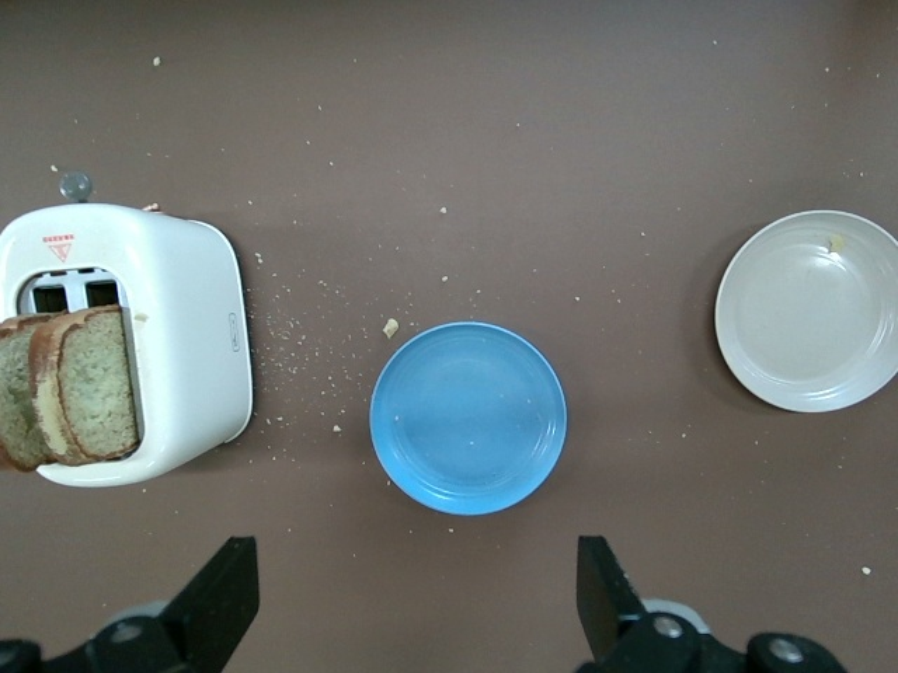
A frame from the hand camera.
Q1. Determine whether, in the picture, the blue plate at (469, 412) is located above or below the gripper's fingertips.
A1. The blue plate at (469, 412) appears above the gripper's fingertips in the picture.

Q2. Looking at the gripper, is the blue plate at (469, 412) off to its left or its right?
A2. My answer: right.

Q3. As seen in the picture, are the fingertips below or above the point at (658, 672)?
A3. In the picture, the fingertips are above the point at (658, 672).

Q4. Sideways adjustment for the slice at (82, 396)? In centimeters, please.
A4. Roughly 24.4 cm to the left for the slice at (82, 396).

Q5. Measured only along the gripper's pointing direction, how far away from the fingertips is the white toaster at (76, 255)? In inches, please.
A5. I'd say 9.9 in.

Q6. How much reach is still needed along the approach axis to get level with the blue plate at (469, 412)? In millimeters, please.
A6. 397 mm from the fingertips.

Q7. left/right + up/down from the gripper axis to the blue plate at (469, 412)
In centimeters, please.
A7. Aligning the claw with the blue plate at (469, 412) in gripper coordinates takes 2.6 cm to the right and 4.6 cm down.

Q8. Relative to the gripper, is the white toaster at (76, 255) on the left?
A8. yes

